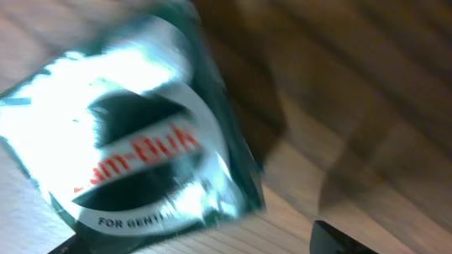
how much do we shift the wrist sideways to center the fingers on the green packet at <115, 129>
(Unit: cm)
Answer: Maybe 2.1 cm to the left.
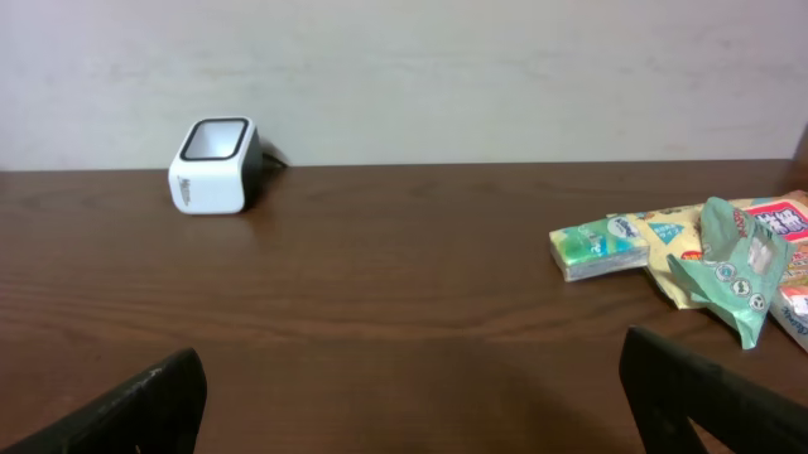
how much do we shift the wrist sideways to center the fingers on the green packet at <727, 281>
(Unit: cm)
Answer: Maybe 25.5 cm to the right.
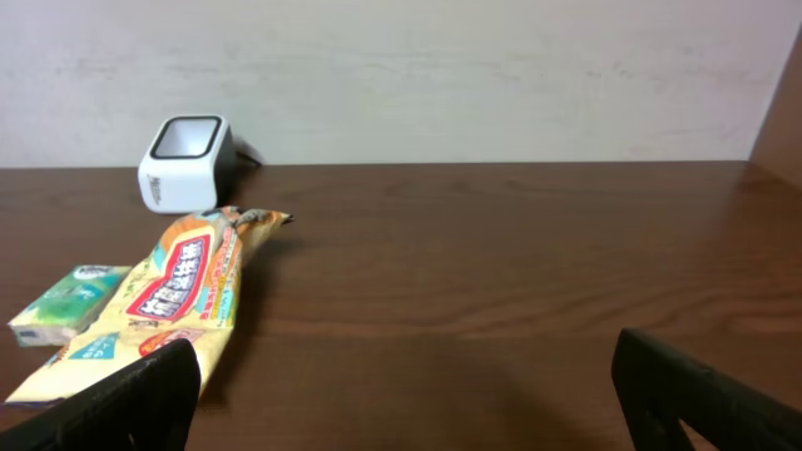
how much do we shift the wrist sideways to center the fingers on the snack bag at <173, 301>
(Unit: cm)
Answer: Maybe 17.0 cm to the left.
